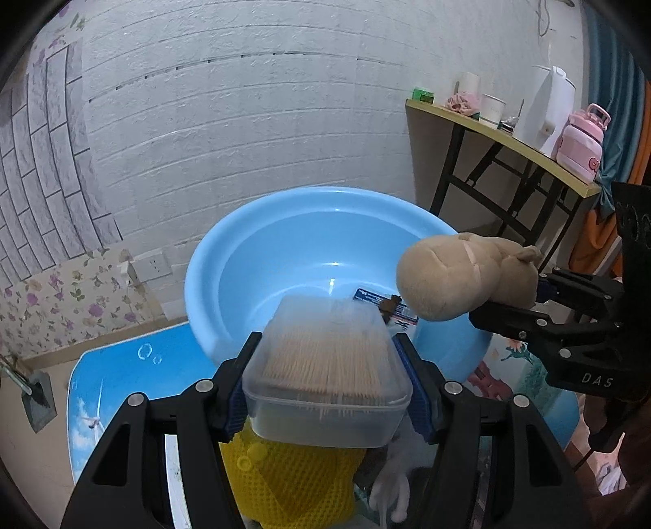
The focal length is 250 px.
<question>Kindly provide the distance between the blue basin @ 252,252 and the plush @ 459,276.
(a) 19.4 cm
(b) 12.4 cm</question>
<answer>a</answer>
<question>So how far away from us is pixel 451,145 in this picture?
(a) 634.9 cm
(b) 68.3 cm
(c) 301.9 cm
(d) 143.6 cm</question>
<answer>b</answer>
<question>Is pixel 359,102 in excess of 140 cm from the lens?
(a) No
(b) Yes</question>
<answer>a</answer>
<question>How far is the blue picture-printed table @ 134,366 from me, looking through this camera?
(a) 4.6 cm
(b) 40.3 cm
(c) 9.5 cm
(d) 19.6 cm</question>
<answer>d</answer>
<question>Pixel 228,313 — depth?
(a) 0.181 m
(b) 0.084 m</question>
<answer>a</answer>
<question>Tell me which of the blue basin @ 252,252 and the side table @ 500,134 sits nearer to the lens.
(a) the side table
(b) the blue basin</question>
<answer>b</answer>
